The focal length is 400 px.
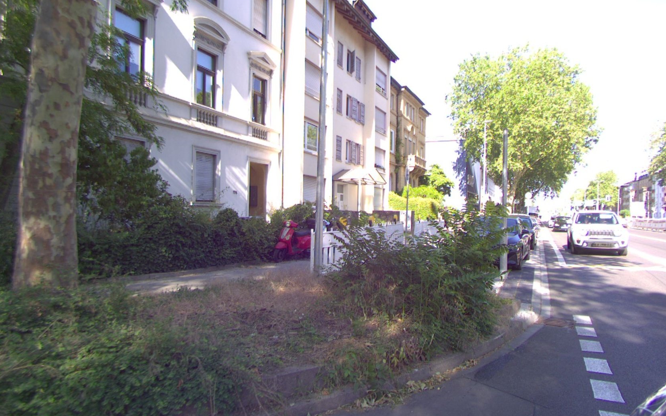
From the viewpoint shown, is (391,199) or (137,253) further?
(391,199)

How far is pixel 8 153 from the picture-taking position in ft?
27.4

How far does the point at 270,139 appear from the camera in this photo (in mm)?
18615

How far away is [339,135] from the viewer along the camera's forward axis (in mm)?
24588

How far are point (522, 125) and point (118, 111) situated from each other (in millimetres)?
42315

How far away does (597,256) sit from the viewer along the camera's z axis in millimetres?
13971

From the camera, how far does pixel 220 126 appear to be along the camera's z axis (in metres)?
15.7

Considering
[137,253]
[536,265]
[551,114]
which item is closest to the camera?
[137,253]

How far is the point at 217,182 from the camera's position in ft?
51.2

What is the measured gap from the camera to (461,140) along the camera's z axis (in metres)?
60.6

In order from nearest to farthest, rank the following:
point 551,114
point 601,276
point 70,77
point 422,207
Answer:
point 70,77, point 601,276, point 422,207, point 551,114

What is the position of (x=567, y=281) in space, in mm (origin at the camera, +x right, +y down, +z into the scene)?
(5354, 1608, 9088)

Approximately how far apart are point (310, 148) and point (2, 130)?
13109 mm

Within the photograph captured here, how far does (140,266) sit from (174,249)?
760 millimetres

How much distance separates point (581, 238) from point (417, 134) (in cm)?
2542

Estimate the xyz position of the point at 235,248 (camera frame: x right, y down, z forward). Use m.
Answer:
(-2.46, 0.99, 10.03)

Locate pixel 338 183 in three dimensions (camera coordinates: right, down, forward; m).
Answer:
(0.34, -1.46, 24.40)

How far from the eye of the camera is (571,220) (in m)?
16.4

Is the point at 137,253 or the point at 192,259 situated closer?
the point at 137,253

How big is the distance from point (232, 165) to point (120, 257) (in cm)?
895

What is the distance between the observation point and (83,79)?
3491 millimetres

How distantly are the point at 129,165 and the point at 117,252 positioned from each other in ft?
7.05
